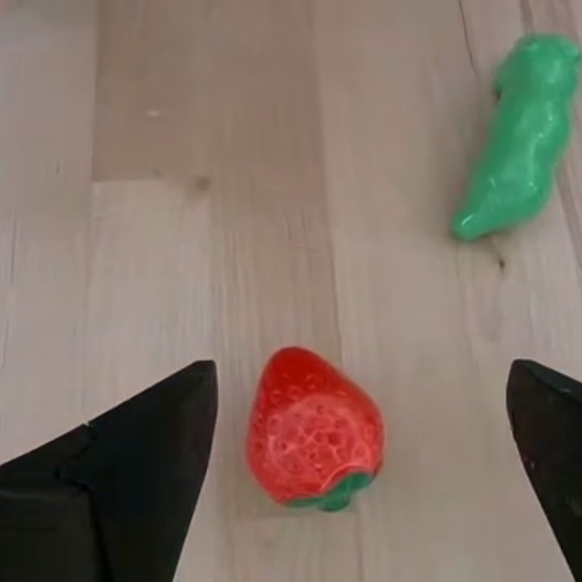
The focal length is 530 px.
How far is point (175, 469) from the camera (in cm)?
8.1
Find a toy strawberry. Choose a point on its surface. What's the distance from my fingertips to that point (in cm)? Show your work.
Where the fingertips would meet: pixel (352, 387), depth ≈ 11.0 cm
Toy strawberry: pixel (314, 427), depth ≈ 14.5 cm
Forward = object depth - fingertip depth = 14.5 - 11.0 = 3.5 cm
Right of the fingertips ≈ -0.7 cm
Down from the fingertips ≈ 1.7 cm
Straight-line distance = √(forward² + right² + down²) = √(3.5² + (-0.7)² + 1.7²) = 4.0 cm
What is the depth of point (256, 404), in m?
0.158
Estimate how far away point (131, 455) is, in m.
0.067
